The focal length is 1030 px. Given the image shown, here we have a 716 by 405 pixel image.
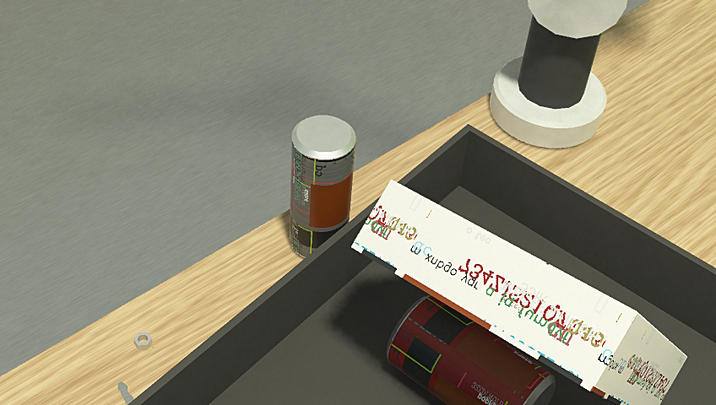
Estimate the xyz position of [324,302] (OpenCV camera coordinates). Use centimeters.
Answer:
(-2.9, 8.6, 89.0)

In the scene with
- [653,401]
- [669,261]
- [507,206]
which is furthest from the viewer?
[507,206]

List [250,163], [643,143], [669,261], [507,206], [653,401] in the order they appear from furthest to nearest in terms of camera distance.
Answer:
[250,163] > [643,143] > [507,206] > [669,261] > [653,401]

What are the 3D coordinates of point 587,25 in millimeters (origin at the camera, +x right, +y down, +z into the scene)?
(209, -162, 944)

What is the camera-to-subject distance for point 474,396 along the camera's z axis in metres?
0.776

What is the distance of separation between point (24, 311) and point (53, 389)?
0.875 meters

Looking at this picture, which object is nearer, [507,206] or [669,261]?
[669,261]

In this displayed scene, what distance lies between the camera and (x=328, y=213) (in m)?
0.878

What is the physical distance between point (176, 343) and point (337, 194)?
182 millimetres

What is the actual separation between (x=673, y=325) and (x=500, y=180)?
0.655 ft

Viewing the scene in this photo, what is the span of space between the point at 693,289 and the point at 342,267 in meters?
0.297

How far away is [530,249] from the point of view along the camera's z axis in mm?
949

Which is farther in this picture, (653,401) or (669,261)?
(669,261)

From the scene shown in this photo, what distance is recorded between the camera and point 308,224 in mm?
890

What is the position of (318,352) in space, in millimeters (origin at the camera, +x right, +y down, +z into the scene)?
(-32, 124, 855)

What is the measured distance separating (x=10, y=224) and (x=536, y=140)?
1.068 meters

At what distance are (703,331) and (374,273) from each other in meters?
0.288

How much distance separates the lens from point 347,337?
0.868 m

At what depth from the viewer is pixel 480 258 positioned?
2.261ft

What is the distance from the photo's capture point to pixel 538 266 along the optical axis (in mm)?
668

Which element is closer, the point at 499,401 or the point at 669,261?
the point at 499,401

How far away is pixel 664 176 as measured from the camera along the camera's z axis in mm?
1031

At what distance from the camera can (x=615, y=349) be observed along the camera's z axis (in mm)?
629
